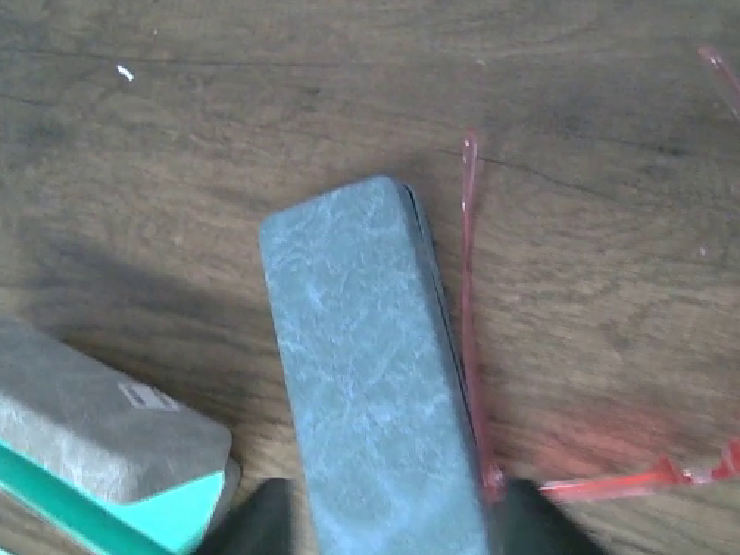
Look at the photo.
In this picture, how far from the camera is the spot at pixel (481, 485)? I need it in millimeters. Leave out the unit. 208
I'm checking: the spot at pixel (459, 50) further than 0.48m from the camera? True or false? false
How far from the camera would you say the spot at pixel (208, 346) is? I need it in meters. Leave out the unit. 0.286
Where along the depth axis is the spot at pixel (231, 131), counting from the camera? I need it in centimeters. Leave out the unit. 30.6
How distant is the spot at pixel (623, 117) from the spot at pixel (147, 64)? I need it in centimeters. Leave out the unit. 25.6
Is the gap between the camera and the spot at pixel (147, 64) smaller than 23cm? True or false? false
